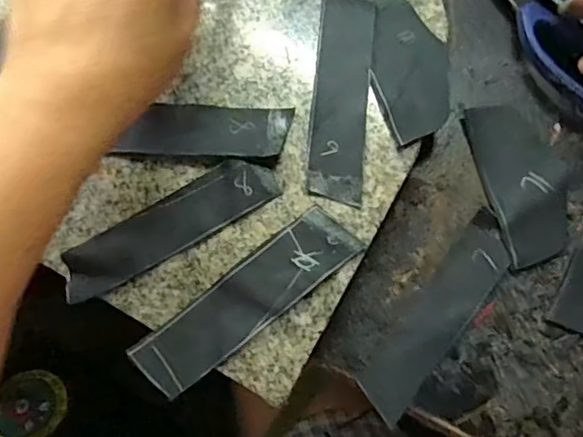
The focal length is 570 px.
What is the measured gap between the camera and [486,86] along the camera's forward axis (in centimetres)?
33.0

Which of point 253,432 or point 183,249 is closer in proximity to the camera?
point 183,249

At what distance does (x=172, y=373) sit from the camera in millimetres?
268

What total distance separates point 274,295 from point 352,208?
6.0cm

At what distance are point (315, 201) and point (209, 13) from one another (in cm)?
12.4

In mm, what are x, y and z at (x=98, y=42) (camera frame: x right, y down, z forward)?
(-73, -67, 215)

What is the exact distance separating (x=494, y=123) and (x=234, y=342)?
18.9 cm

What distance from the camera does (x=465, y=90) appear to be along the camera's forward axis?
12.93 inches

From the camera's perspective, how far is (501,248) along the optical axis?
30.2 centimetres

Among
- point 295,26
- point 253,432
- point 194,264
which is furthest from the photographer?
point 253,432

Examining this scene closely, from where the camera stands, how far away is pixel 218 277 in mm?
282

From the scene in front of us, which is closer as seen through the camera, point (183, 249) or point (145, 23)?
point (145, 23)

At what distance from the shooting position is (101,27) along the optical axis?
215 millimetres

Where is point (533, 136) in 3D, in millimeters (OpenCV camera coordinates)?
(137, -47, 323)

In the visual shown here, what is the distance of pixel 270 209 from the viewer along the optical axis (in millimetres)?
290

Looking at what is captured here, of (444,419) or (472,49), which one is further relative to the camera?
(472,49)

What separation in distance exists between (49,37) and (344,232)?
0.520 feet

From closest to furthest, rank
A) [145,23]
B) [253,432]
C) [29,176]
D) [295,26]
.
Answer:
[29,176]
[145,23]
[295,26]
[253,432]

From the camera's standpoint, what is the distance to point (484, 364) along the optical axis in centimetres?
29.1

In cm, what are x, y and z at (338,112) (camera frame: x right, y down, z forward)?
(2.5, -5.7, 30.4)

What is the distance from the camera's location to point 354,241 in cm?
28.6

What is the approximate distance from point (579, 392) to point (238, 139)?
0.21 m

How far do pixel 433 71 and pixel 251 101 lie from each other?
0.331 feet
